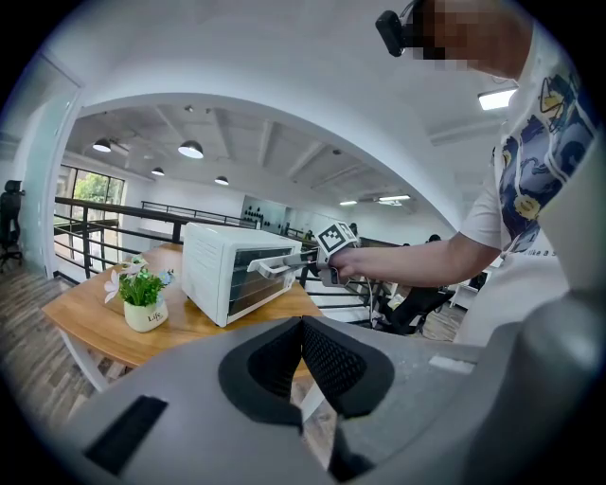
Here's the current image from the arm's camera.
Question: What is the depth value of the spot at pixel <337, 166>?
Answer: 4.10 m.

Question: I want to know how far the spot at pixel <265, 295> is from the camera.
Answer: 0.54 m.

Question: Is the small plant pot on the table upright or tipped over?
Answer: The plant pot is standing upright.

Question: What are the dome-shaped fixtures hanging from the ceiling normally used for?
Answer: They are normally used for lighting the room.

Question: Give the depth of the oven at <223, 269> relative to the camera.
Answer: 0.33 m.

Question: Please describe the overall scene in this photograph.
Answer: A wooden table in a bright indoor space holds a white countertop appliance and a small potted plant with green leaves and pale flowers. A person wearing a patterned short-sleeved top is holding a device marked with a black-and-white square code against the front of the appliance. Behind them are dark railings, ceiling lamps and a large window, while dark gripper jaws appear in the foreground.

